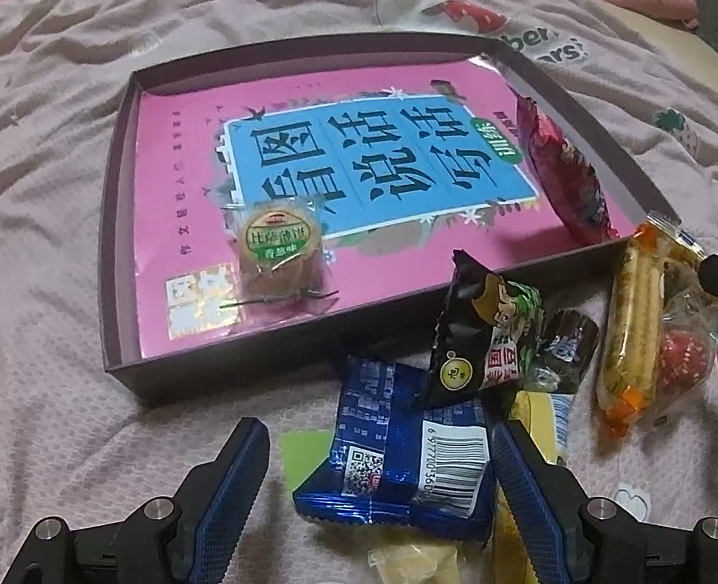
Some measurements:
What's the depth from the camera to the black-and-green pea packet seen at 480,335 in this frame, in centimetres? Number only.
13.0
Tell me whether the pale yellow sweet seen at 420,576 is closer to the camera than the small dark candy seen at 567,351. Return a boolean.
true
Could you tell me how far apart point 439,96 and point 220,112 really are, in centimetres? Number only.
15.5
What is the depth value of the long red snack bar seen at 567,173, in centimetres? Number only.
15.9
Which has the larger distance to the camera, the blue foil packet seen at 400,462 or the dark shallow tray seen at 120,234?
dark shallow tray
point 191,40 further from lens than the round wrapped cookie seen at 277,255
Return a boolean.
true
